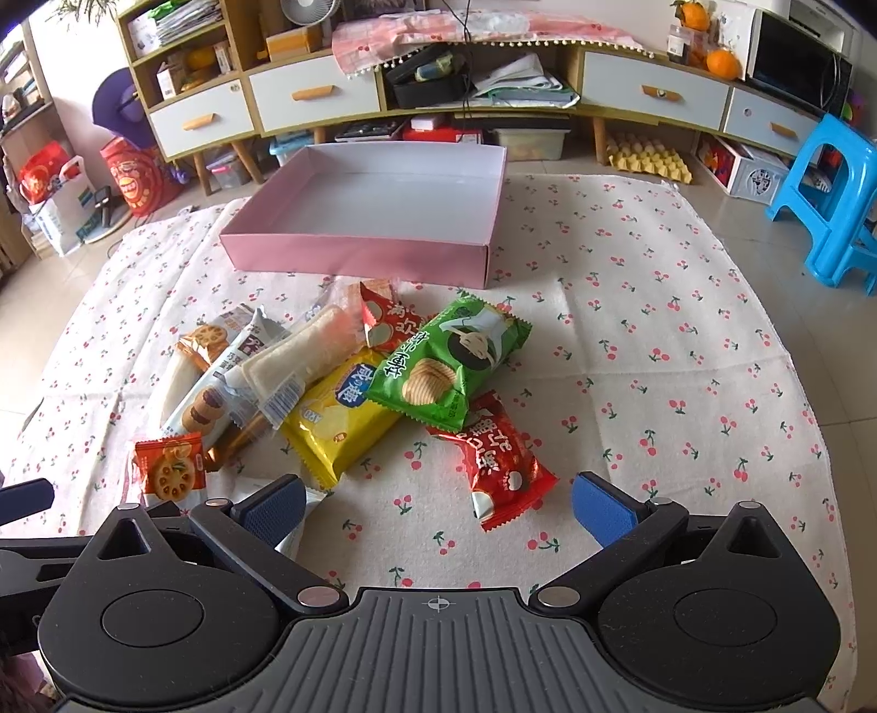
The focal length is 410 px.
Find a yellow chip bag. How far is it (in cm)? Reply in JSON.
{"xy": [333, 424], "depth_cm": 24.2}
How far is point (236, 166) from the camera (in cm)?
110.9
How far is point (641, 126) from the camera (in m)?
1.104
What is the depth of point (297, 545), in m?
0.214
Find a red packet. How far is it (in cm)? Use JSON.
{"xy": [507, 479], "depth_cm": 21.5}
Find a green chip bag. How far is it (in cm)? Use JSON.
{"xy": [431, 377], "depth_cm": 22.3}
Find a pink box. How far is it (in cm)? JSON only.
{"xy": [363, 209], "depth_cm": 41.0}
